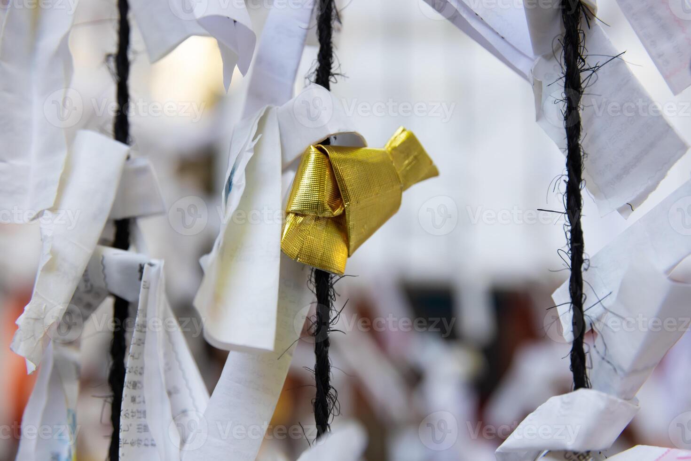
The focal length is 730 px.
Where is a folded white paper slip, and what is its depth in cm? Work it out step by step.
Location: (260, 218)
Edges: (219, 346), (304, 89)
Size in the image = sqrt((304 - 219)^2 + (346 - 89)^2) = 271 px
Physical size: about 6.9 cm
Depth = focal length * physical size / size in the image = 730 * 6.9 / 271 = 18.6 cm
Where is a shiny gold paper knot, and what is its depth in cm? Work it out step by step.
Location: (348, 197)
Edges: (283, 251), (416, 139)
Size in the image = sqrt((416 - 283)^2 + (251 - 139)^2) = 174 px
Physical size: about 4.5 cm
Depth = focal length * physical size / size in the image = 730 * 4.5 / 174 = 18.9 cm
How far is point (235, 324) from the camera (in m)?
0.17
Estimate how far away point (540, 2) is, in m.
0.19
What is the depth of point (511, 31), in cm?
20.3
